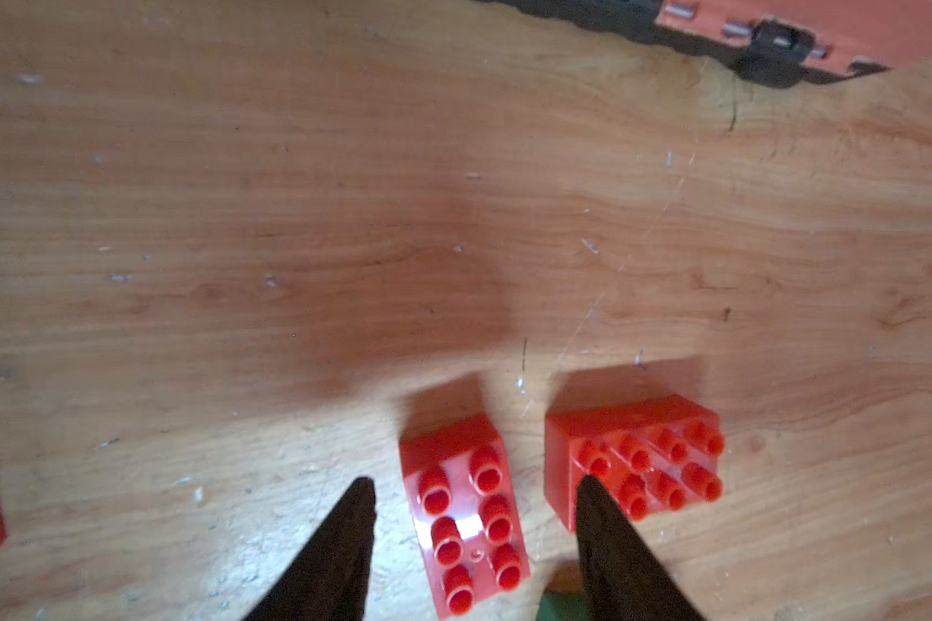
Query: How far is the fingertip position from the small red studded plastic brick seen at x=456, y=470? Use centimetres. Roughly is fine. Digits only.
Result: 2
